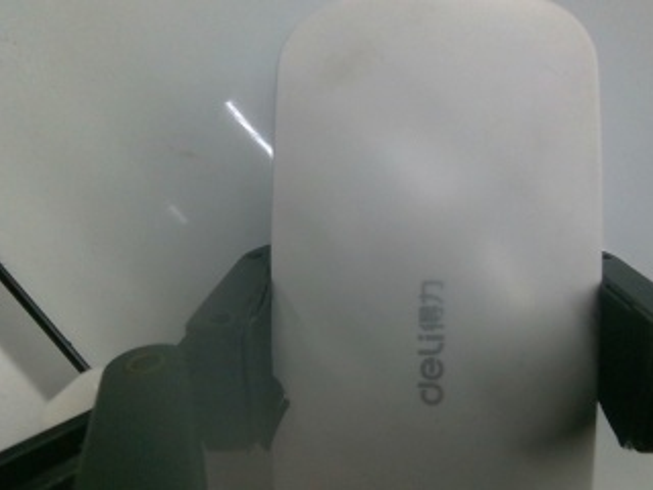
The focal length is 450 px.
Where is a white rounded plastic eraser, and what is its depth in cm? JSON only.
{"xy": [435, 211], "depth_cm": 7.5}
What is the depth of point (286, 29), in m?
0.11
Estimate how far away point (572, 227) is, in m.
0.08
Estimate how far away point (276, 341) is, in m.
0.08
